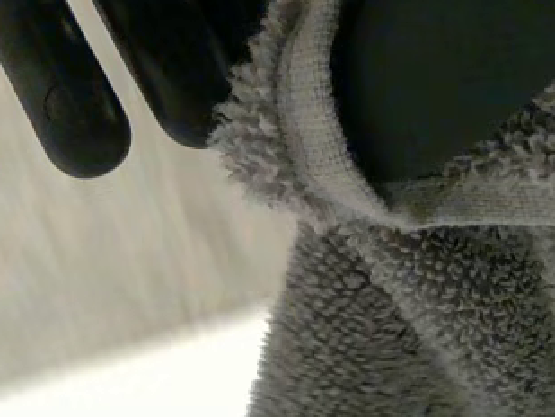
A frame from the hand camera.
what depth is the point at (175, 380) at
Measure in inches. 25.4
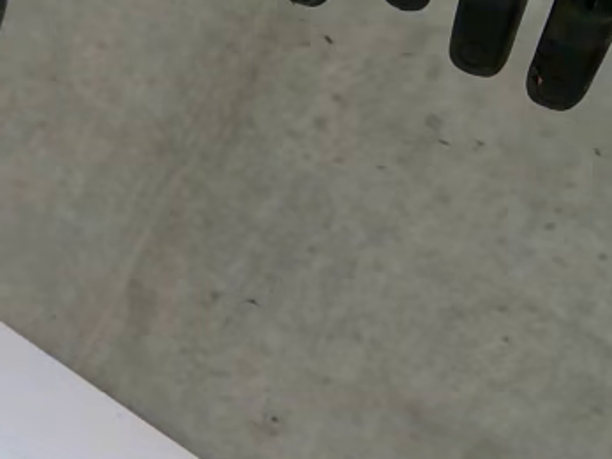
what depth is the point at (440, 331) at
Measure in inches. 25.6
